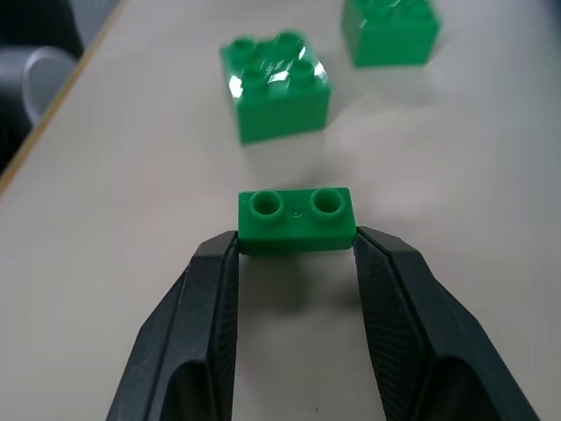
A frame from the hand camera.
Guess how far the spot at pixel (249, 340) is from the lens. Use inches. Looks like 3.8 in.
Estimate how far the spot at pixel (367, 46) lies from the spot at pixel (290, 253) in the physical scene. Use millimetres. That's roughly 95 mm.
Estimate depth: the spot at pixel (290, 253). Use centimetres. I'd estimate 11.0 cm.
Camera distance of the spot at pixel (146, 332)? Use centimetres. 6.3 cm, roughly.
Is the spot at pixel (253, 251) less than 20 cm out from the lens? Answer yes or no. Yes
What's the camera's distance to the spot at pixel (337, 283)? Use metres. About 0.105 m.
